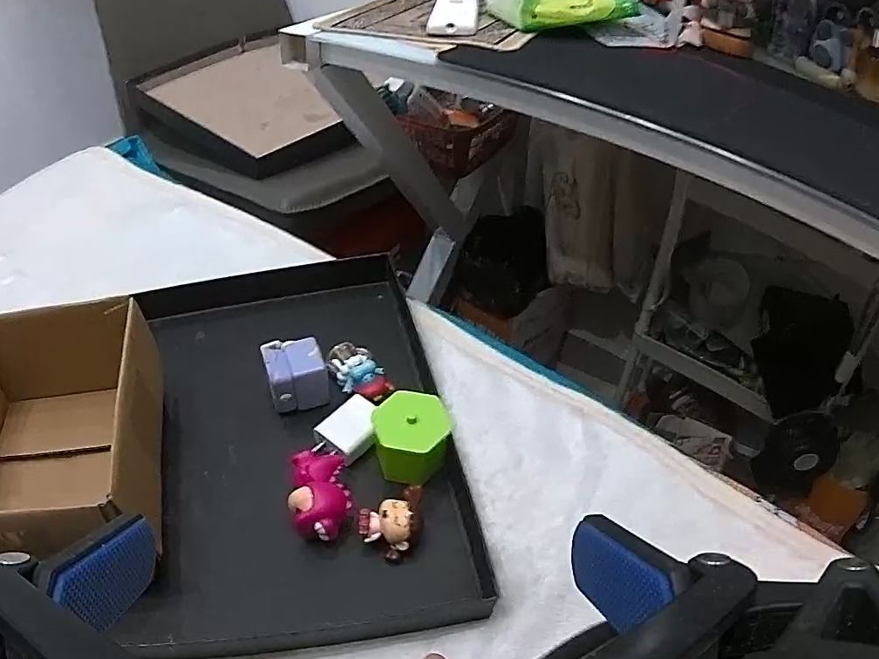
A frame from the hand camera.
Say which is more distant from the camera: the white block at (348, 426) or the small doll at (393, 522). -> The white block.
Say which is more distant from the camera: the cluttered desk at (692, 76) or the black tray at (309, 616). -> The cluttered desk.
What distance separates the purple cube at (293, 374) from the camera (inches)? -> 18.2 inches.
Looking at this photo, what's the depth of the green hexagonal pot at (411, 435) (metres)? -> 0.413 metres.
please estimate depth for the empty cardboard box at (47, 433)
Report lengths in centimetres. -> 46.3 centimetres.
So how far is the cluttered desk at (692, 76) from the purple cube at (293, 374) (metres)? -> 0.391 metres.
